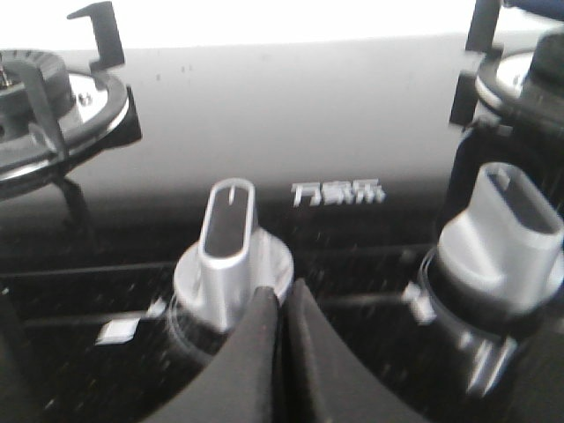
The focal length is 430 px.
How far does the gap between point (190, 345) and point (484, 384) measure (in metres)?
0.098

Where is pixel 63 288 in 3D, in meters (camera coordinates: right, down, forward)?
(-0.091, 0.039, 0.181)

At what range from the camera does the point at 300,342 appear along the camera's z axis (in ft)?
0.278

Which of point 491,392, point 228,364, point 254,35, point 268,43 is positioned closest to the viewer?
point 228,364

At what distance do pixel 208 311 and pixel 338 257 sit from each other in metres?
0.068

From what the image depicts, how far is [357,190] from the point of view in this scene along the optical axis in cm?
23.7

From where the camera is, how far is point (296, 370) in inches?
3.37

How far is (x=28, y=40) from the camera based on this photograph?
53.3 cm

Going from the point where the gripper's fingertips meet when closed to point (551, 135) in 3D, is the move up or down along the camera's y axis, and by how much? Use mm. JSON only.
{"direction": "up", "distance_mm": 69}

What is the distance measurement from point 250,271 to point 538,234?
0.091 meters

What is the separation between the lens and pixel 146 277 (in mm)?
184

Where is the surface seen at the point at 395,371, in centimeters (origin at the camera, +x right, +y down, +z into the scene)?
(3.7, 5.8, 14.3)

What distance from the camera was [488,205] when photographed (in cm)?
15.4

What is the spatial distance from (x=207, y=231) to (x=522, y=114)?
24.3 cm

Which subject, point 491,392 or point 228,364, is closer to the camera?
point 228,364

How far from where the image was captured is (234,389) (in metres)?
0.068

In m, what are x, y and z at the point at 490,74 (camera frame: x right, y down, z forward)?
(0.161, -0.093, 0.340)

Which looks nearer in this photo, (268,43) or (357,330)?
(357,330)

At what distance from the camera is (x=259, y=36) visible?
1.795 ft

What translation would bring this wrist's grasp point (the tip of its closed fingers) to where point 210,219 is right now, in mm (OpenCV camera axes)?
(-24, -24, 29)

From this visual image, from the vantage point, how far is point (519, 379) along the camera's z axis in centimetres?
14.0

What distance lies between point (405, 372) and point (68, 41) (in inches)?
21.23

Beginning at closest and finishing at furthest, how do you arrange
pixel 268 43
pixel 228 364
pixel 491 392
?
pixel 228 364
pixel 491 392
pixel 268 43

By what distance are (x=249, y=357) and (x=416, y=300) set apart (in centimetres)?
10.7

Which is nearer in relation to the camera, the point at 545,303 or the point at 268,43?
the point at 545,303

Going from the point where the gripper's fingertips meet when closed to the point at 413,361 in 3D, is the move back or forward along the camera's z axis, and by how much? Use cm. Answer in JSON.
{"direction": "forward", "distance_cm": 3.0}

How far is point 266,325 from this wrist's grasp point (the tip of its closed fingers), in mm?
27
